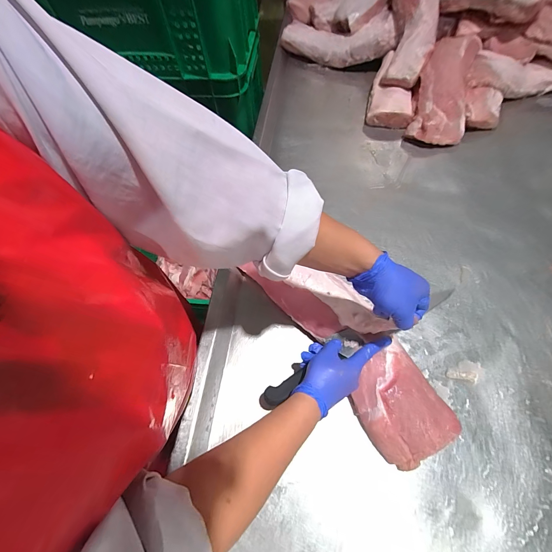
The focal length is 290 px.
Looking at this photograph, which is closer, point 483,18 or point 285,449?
point 285,449

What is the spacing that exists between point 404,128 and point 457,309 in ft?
1.840

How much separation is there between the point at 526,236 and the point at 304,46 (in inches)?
38.00

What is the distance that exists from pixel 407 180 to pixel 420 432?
59.7 cm

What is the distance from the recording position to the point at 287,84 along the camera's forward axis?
1015 mm

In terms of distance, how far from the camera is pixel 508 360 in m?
0.497

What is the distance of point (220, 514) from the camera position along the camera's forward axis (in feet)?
0.883

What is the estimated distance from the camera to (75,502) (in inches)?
7.31

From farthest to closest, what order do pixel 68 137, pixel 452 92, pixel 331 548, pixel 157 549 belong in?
pixel 452 92, pixel 331 548, pixel 157 549, pixel 68 137

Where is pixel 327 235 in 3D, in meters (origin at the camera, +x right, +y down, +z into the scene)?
(0.060, -0.046, 0.330)

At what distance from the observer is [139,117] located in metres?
0.220

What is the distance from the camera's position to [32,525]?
0.157 metres

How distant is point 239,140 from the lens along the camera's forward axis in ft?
0.926

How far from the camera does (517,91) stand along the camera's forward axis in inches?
34.08

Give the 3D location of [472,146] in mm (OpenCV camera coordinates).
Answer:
(574, -378, 837)

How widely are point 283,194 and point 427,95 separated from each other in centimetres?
74.7

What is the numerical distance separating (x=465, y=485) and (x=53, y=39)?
2.177ft

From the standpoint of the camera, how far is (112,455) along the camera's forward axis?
22.0 centimetres

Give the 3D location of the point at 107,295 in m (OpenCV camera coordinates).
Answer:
(-0.133, 0.015, 0.225)

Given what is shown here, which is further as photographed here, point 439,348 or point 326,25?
point 326,25

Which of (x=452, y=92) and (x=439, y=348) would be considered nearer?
(x=439, y=348)

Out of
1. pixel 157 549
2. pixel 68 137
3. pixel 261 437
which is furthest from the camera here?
pixel 261 437

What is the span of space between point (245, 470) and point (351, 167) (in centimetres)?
74.1
